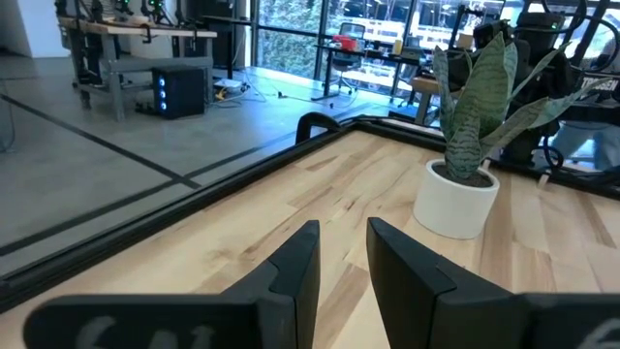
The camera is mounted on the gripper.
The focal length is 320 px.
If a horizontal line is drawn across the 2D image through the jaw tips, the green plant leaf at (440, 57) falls above it.
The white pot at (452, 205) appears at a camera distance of 39.0cm.
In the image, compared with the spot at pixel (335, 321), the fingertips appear higher.
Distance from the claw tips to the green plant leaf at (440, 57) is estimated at 36.6cm.
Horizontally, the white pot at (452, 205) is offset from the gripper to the right.
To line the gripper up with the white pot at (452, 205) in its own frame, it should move 16.3cm to the right and 10.9cm down.
